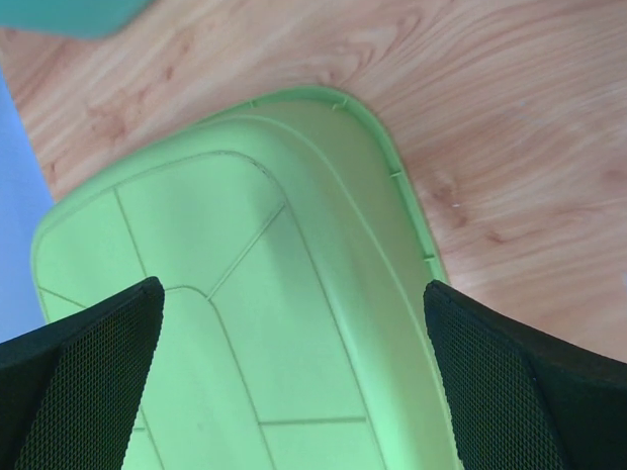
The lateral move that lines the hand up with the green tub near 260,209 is 1.6 centimetres left.
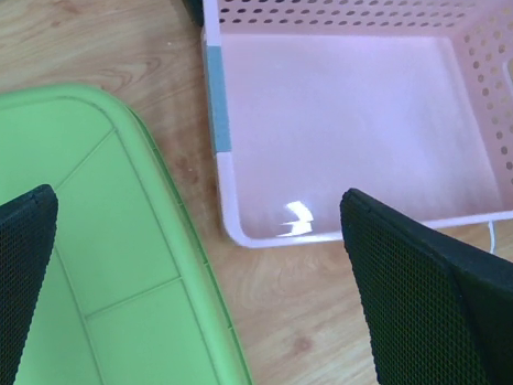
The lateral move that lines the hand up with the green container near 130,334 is 4.1 centimetres left.
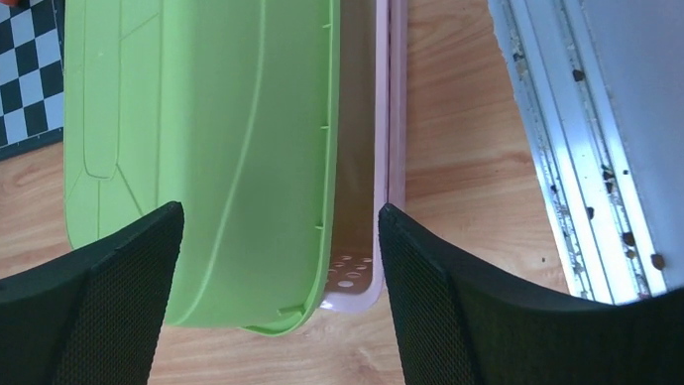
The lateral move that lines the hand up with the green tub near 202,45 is 3.6 centimetres left.
